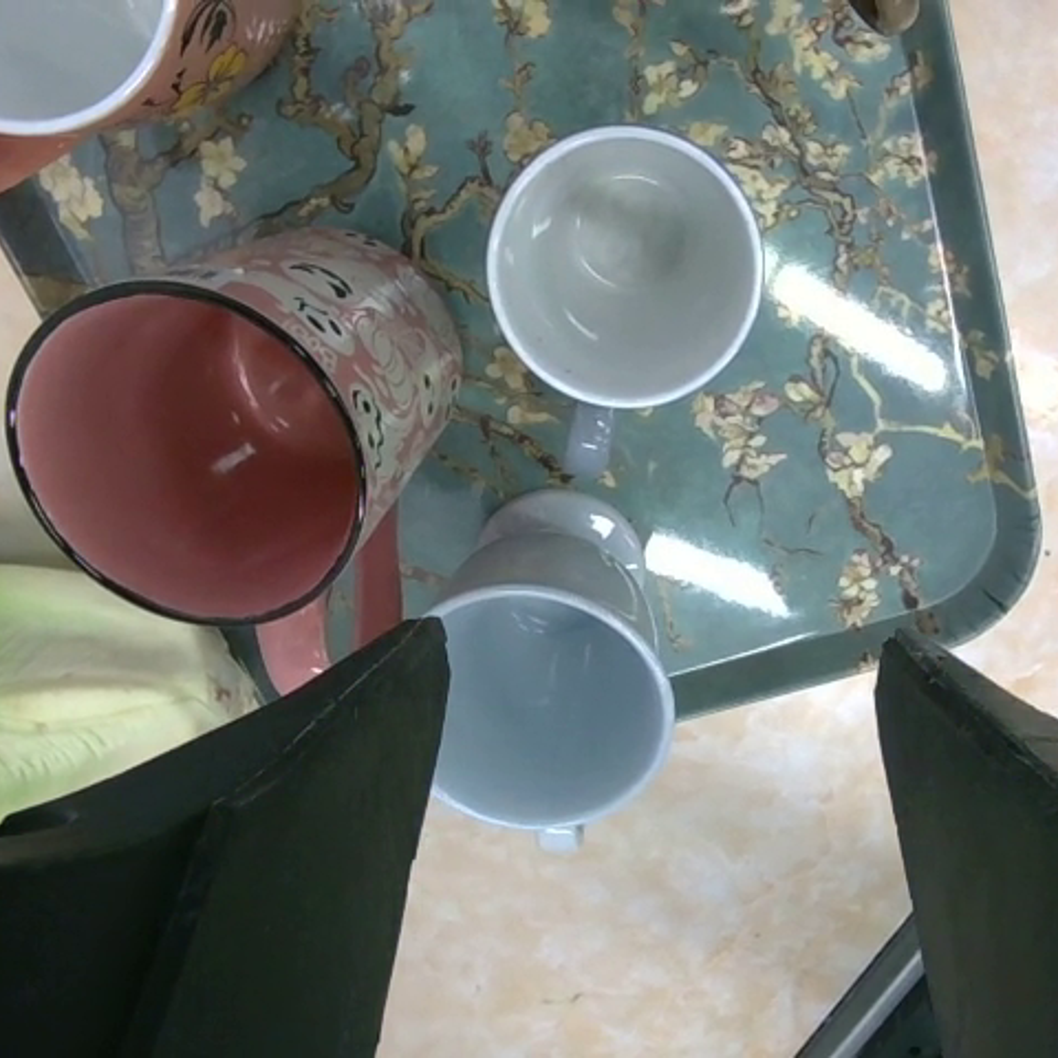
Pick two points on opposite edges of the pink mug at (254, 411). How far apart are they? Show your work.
True span: about 12.5 cm
Opposite edges: (139, 603), (360, 237)
Span in pixels = sqrt((360 - 139)^2 + (603 - 237)^2) = 428 px
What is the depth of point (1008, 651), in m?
0.385
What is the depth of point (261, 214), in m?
0.316
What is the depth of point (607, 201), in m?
0.308
